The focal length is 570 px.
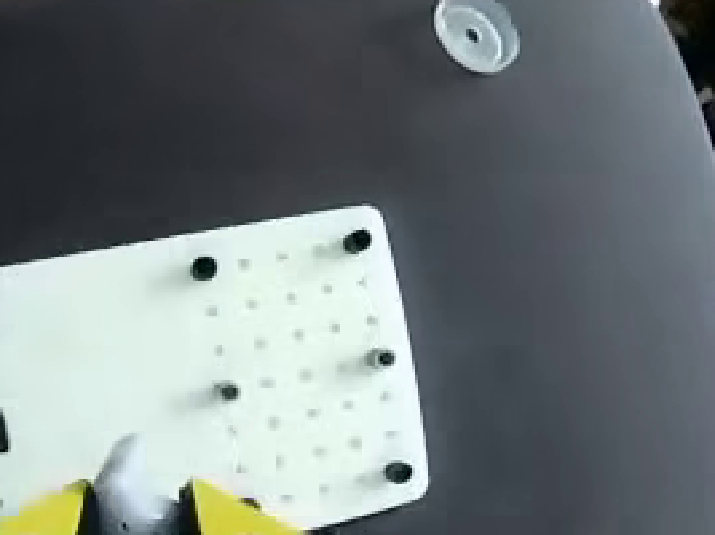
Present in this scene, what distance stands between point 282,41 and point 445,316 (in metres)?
0.182

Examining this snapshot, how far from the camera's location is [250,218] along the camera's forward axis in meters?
0.288

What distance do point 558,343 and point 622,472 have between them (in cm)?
11.0

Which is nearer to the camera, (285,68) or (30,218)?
(30,218)

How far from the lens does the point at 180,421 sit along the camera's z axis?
253mm

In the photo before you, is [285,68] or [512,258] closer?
[285,68]

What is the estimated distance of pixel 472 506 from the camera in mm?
304

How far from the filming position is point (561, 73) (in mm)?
387

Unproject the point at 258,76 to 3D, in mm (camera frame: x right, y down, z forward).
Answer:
(-51, -108, 305)

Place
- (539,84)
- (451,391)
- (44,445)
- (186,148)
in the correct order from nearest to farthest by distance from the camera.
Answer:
(44,445) < (186,148) < (451,391) < (539,84)

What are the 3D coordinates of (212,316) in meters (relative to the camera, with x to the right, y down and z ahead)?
(-0.069, 0.024, 0.267)

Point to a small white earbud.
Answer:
(127, 493)

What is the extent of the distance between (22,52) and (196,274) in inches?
6.53

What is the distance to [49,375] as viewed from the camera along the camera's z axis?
0.235m

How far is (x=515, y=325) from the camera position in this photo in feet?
1.085

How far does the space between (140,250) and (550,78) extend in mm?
306

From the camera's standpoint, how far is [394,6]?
347 mm

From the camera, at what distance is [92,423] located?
0.239 m
